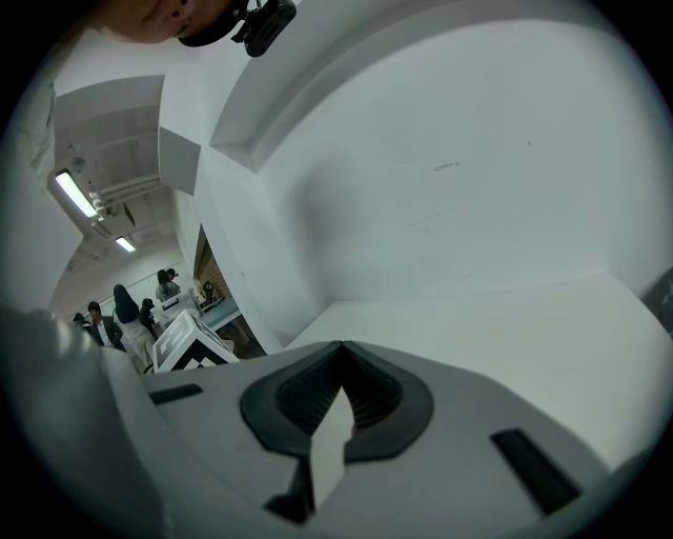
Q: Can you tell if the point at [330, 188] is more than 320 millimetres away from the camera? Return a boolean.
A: True
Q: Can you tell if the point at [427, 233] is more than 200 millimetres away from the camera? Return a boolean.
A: True
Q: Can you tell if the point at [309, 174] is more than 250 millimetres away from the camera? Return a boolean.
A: True
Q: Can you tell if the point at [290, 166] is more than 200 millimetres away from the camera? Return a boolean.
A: True
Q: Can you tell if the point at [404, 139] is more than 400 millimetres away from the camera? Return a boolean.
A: False
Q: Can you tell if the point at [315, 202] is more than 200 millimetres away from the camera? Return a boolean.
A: True
